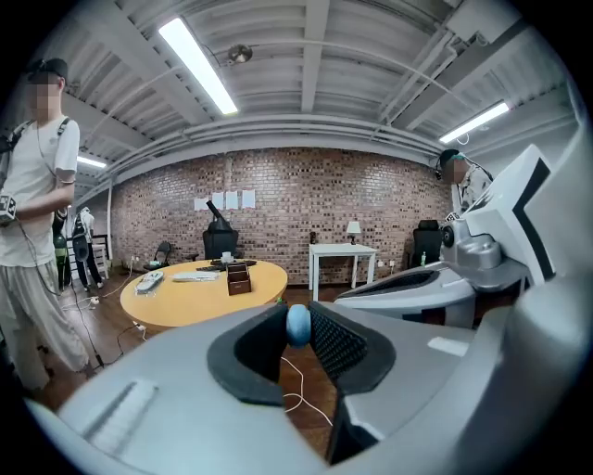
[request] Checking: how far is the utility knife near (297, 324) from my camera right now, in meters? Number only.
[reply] 0.09
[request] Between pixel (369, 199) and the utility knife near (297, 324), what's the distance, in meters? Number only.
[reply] 2.59
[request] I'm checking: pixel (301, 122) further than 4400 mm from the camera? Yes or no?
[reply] No
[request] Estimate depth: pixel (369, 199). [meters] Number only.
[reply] 2.24
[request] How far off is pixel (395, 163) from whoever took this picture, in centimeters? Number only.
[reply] 221
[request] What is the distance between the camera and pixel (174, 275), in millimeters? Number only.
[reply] 675
